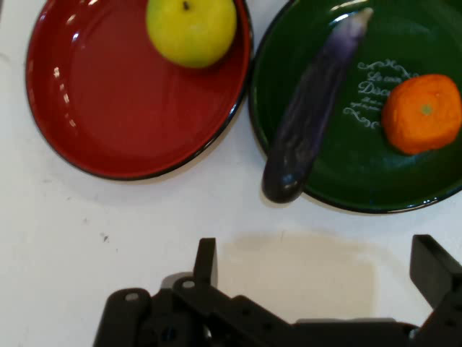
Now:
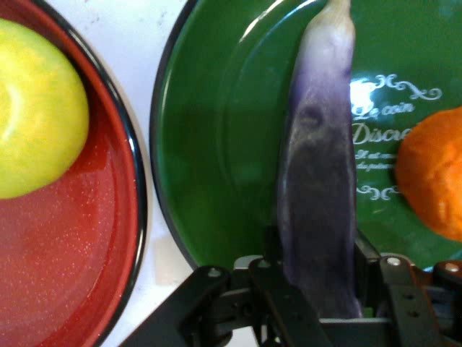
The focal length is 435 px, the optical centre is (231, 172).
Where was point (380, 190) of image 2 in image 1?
[371, 122]
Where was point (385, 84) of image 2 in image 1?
[389, 65]
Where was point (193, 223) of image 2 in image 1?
[263, 105]
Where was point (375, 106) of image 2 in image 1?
[380, 75]
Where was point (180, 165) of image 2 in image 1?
[267, 73]
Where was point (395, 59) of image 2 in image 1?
[398, 53]
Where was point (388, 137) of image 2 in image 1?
[383, 93]
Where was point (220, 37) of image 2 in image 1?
[309, 16]
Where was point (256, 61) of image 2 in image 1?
[324, 35]
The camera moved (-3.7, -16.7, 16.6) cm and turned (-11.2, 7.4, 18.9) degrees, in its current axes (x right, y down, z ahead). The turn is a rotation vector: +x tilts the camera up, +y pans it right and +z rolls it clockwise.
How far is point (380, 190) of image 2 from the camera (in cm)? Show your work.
Match in image 1: (371, 122)
Lens distortion: small
With the camera's turn undone = (371, 122) rotated by (11.2, -7.4, -18.9) degrees = (279, 2)
Parallax in y = 2 - 190 = -188 px
Pixels from centre = 2 - 172 = -170 px
Depth = (focal length · move down - pixels from centre · move ahead) / parallax = (435 · (-16.7) - (-170) · 16.6) / (-188) = (-7264.5 - (-2822)) / (-188) = -4442.5 / (-188) = 23.6 cm
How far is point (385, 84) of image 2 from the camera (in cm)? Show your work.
Match in image 1: (389, 65)
Lens distortion: small
With the camera's turn undone = (389, 65) rotated by (11.2, -7.4, -18.9) degrees = (280, -64)
Parallax in y = -64 - 84 = -148 px
Pixels from centre = -64 - 172 = -236 px
Depth = (focal length · move down - pixels from centre · move ahead) / parallax = (435 · (-16.7) - (-236) · 16.6) / (-148) = (-7264.5 - (-3917.6)) / (-148) = -3346.9 / (-148) = 22.6 cm
